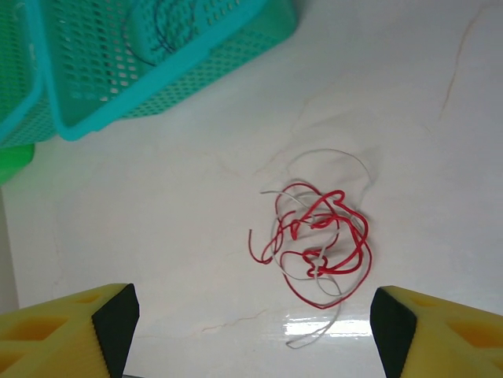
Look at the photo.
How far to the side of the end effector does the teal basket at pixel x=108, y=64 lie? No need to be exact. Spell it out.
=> Sixteen centimetres to the left.
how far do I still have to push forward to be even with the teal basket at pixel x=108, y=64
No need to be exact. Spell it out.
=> Thirty centimetres.
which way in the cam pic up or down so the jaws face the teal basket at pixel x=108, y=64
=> Up.
